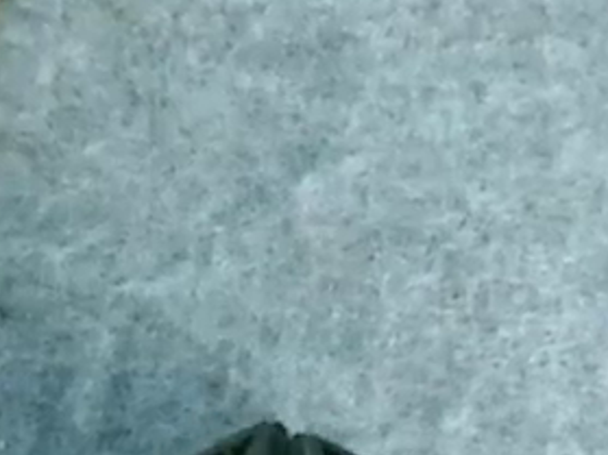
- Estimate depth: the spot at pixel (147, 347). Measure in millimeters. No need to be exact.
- 153 mm
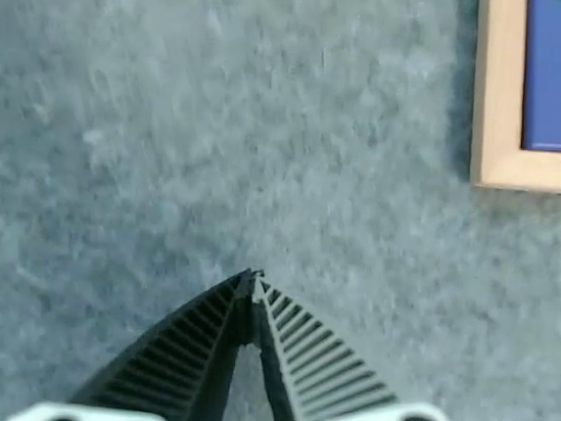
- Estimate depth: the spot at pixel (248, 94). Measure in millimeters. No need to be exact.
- 137 mm
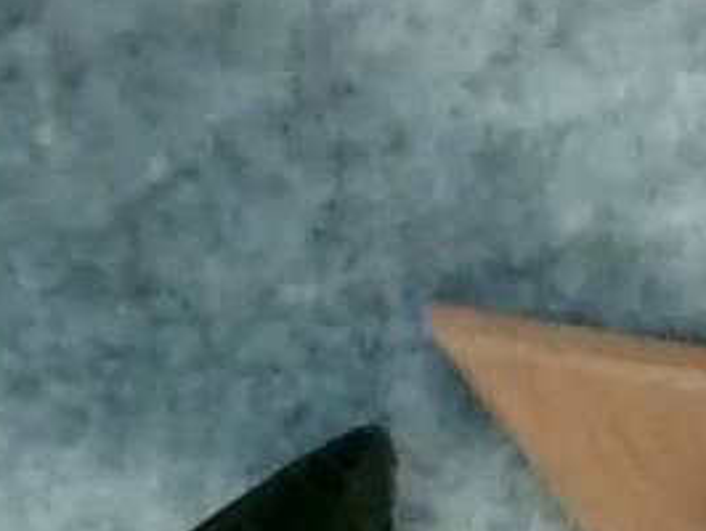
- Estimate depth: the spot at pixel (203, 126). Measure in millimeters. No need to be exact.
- 110 mm
